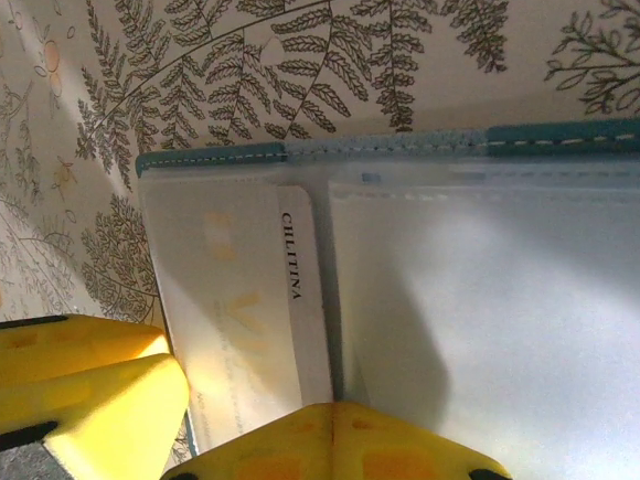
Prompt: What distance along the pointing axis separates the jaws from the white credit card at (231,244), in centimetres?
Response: Something like 2.4 centimetres.

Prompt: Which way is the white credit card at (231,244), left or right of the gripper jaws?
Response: Left, no doubt.

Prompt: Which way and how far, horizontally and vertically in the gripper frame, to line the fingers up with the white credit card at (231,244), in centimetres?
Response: Move the gripper 2.3 centimetres to the left and 3.3 centimetres up.

